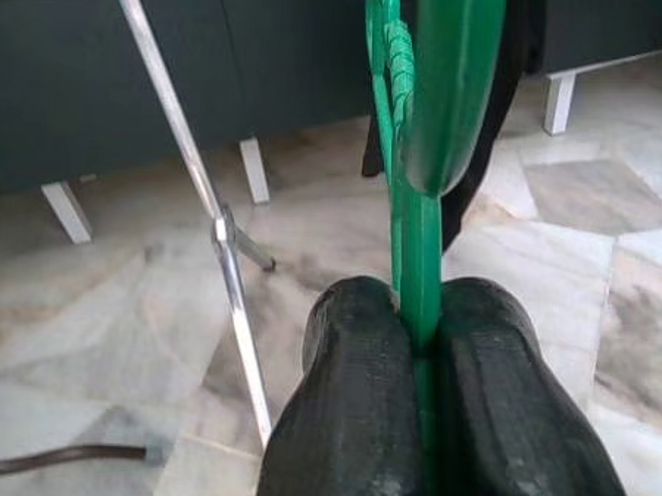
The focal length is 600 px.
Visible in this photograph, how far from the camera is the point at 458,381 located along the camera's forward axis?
0.069 metres

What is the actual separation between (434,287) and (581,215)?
1.206 m

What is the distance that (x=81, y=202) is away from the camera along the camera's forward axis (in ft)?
4.550

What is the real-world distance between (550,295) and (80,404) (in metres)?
0.812

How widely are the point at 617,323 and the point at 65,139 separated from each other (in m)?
0.977

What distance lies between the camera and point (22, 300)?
1172 mm

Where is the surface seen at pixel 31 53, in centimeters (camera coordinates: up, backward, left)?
(29.0, -93.6, 44.6)

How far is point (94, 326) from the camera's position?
110.5 cm

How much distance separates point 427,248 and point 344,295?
0.014 meters

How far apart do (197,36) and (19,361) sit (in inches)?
24.81

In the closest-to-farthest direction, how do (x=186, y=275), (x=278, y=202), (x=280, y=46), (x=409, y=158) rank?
(x=409, y=158), (x=280, y=46), (x=186, y=275), (x=278, y=202)

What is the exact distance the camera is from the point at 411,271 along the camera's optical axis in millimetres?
80

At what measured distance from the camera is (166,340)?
41.64 inches

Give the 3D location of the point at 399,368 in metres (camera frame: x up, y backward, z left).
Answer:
(-0.014, -0.069, -0.008)

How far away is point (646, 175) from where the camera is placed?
124.8cm

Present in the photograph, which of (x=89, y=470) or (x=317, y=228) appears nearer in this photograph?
(x=89, y=470)

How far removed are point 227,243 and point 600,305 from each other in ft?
2.132

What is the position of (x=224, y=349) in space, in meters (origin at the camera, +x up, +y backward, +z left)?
(-0.174, -1.029, 0.179)

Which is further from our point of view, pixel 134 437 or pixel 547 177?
pixel 547 177

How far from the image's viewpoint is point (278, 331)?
41.02 inches

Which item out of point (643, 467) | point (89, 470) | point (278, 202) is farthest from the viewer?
point (278, 202)

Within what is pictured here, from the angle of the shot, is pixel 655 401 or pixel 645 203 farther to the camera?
pixel 645 203

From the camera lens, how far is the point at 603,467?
0.197ft
